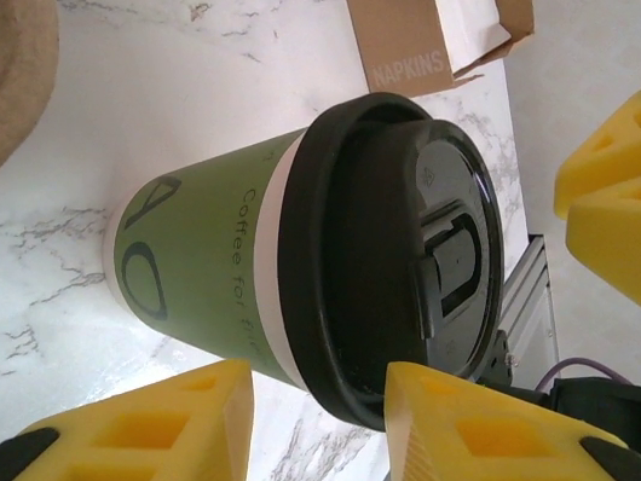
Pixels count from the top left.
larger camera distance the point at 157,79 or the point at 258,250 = the point at 157,79
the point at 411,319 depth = 9.6 cm
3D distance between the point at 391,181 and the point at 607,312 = 67.8 cm
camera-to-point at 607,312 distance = 64.9 cm
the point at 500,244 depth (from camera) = 13.7 cm
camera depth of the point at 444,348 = 10.7 cm
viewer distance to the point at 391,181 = 9.8 cm
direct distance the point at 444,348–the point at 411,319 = 1.7 cm
